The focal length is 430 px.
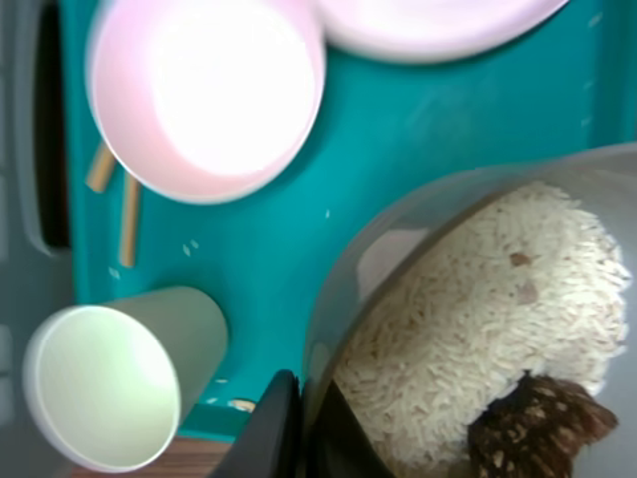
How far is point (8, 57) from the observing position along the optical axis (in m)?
0.225

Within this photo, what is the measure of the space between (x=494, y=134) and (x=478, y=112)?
1.5 cm

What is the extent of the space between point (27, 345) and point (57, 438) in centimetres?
7.9

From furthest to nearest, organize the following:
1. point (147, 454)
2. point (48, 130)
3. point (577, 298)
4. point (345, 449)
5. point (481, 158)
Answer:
point (48, 130) → point (481, 158) → point (147, 454) → point (577, 298) → point (345, 449)

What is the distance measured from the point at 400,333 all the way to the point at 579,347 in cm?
5.4

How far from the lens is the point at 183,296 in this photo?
0.242m

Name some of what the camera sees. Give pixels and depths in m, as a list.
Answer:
- cup (106, 385): 0.203 m

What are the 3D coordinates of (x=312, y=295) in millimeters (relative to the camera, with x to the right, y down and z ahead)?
(-4, 33, 255)

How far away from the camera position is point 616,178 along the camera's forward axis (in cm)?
11.4

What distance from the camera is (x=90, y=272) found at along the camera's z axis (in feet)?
0.881

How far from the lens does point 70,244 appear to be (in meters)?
0.276

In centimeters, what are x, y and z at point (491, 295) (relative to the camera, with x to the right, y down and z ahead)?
(5.0, 1.6, 12.6)

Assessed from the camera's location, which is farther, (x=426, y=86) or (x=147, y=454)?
(x=426, y=86)

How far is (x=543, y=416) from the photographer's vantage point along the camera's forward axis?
0.422 ft

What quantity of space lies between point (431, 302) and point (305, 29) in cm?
13.6

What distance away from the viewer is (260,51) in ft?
0.757

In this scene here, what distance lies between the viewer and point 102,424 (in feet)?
0.657

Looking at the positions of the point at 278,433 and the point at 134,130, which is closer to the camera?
the point at 278,433
